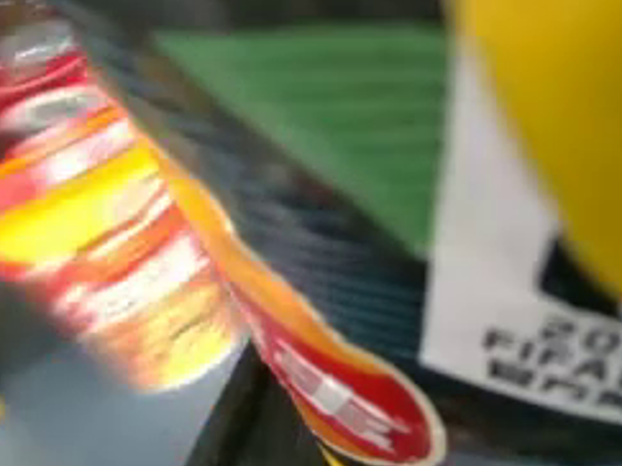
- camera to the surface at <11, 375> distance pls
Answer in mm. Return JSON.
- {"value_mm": 433}
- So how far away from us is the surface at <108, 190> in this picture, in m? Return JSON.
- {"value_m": 0.344}
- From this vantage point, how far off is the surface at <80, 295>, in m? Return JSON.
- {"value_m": 0.340}
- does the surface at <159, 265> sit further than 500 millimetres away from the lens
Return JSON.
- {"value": false}
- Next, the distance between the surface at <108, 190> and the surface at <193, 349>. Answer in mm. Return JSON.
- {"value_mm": 85}
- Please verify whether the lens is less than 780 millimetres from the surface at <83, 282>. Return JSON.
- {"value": true}
